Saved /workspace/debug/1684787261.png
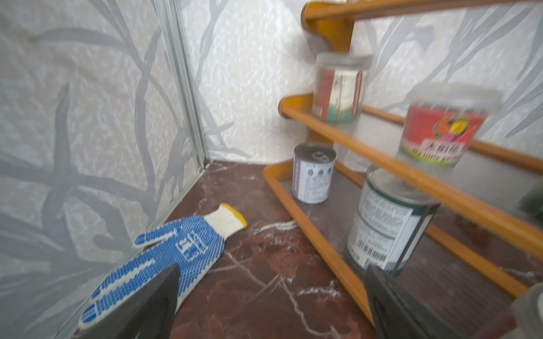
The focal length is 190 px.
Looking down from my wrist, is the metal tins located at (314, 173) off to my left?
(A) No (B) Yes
(A)
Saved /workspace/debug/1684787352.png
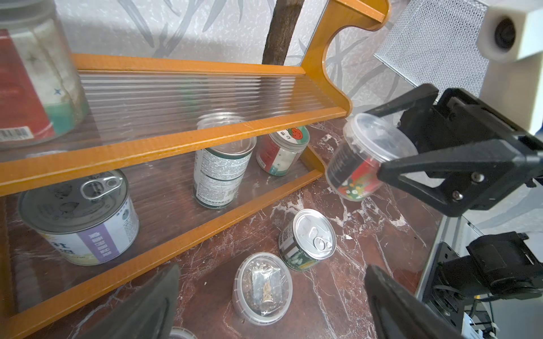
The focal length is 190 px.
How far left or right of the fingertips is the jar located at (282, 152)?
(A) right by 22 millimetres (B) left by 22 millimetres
(A)
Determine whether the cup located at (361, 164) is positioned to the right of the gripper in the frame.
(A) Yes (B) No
(A)
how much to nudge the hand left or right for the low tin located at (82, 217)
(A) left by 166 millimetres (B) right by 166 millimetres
(A)
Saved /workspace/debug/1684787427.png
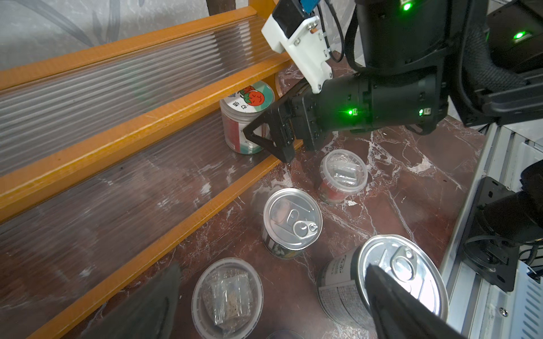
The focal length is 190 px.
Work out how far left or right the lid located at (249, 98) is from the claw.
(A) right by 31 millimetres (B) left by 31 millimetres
(B)
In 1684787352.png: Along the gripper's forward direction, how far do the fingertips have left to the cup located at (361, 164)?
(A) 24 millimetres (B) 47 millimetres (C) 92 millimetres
(C)
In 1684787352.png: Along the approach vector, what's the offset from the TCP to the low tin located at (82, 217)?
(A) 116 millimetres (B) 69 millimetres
(B)
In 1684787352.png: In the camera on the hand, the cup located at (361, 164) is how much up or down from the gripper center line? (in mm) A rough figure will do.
up by 14 millimetres
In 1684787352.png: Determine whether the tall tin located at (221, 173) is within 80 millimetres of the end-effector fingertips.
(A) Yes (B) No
(B)
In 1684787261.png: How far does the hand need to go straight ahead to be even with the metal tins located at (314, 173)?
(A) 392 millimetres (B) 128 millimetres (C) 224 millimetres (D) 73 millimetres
(C)
